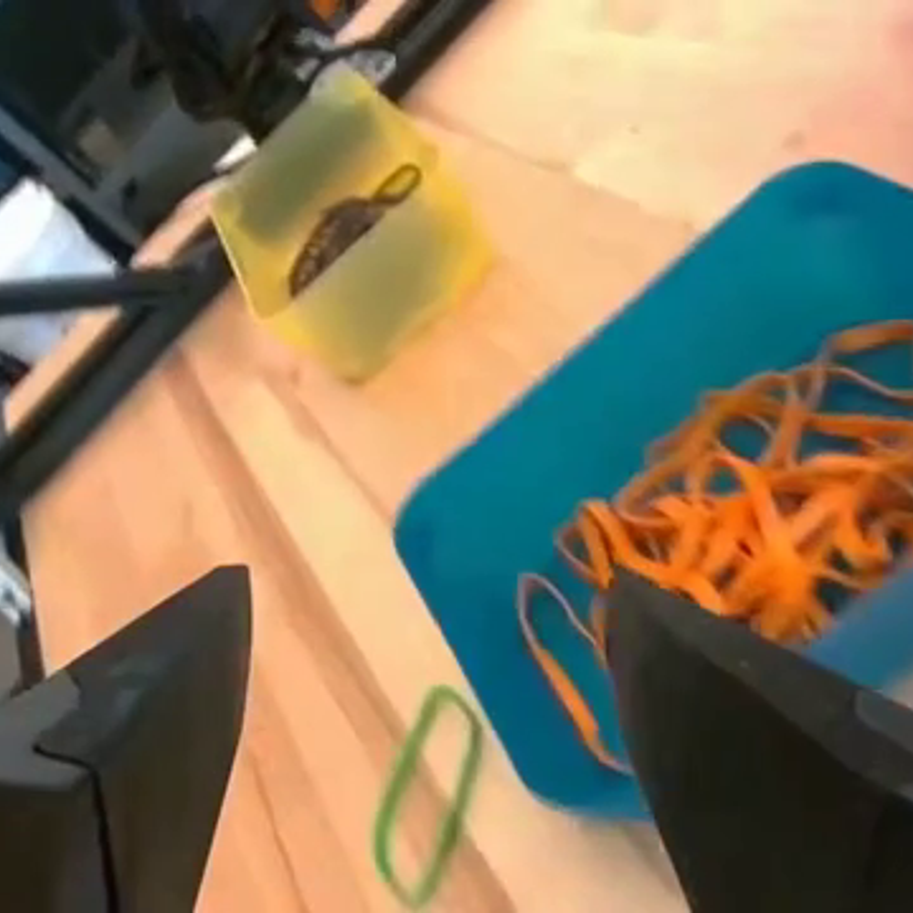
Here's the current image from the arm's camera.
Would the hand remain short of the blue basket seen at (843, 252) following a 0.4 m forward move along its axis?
No
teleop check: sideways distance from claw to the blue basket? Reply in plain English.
Best guess: 0.148 m right.
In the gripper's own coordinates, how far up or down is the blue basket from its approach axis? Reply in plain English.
Nudge it 0.026 m up.
